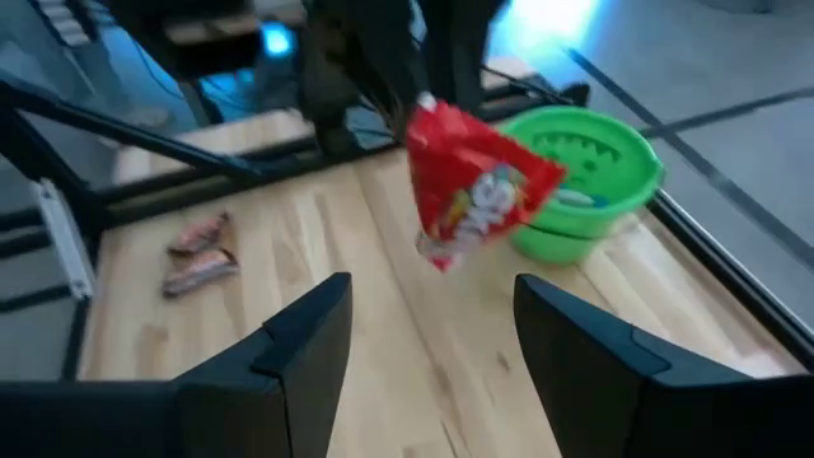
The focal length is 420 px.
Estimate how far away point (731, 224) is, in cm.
154.2
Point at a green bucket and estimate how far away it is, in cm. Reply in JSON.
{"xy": [578, 138], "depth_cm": 49.8}
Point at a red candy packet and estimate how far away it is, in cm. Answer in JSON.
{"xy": [485, 183], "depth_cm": 12.1}
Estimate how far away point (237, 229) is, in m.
0.582
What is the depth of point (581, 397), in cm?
7.7
